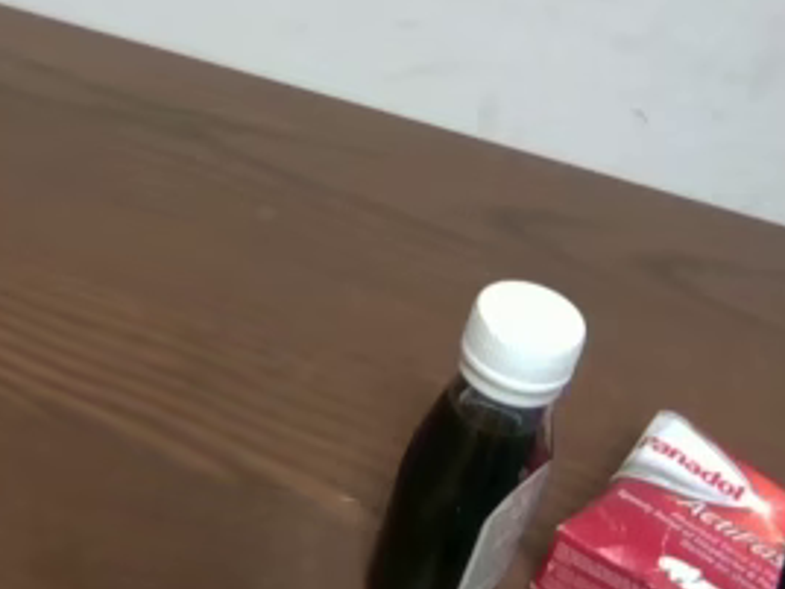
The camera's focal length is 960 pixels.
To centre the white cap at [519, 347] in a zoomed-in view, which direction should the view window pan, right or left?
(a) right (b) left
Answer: a
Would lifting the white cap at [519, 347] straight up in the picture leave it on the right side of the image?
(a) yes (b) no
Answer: a
